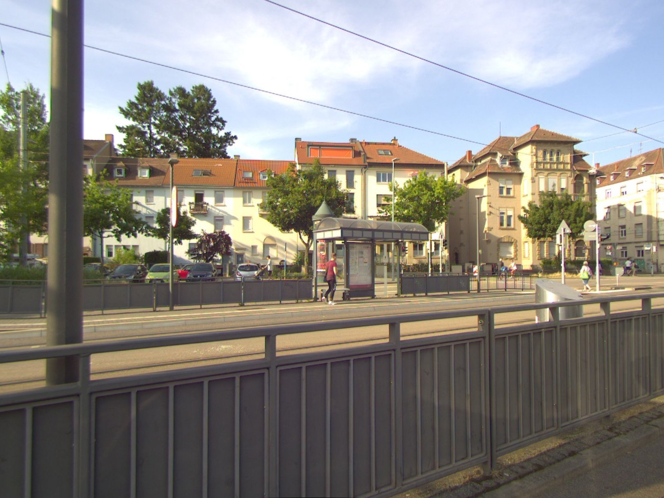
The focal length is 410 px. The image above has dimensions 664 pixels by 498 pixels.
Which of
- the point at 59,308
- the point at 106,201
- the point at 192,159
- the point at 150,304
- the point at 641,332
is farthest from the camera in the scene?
the point at 192,159

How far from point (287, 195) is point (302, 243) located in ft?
37.2

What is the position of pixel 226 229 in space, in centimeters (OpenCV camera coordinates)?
(-1243, -216, 4746)

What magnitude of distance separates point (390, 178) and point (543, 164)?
1896cm

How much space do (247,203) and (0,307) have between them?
38252mm

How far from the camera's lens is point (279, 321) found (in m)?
10.3

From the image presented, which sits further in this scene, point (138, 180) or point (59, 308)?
point (138, 180)

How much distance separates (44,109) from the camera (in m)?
1.35

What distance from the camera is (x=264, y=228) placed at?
48147 mm

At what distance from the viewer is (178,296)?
1277cm

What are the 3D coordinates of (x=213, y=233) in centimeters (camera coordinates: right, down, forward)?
(-1227, -159, 4163)

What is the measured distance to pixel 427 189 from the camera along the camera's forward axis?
3872 cm

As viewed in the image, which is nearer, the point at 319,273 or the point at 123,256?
the point at 319,273

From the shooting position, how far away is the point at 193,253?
4250 centimetres

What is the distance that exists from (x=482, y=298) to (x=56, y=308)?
46.9ft

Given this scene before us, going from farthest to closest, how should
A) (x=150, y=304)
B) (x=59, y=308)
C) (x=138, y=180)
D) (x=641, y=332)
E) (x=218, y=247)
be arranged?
(x=138, y=180) > (x=218, y=247) > (x=150, y=304) > (x=59, y=308) > (x=641, y=332)

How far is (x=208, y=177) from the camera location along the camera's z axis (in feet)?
156

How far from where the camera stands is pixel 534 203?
43472 mm

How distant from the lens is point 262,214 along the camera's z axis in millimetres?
48153

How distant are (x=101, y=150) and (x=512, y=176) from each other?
167 ft

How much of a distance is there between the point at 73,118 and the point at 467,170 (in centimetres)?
5958

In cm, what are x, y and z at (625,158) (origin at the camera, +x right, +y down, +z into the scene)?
(5103, -1510, 7368)
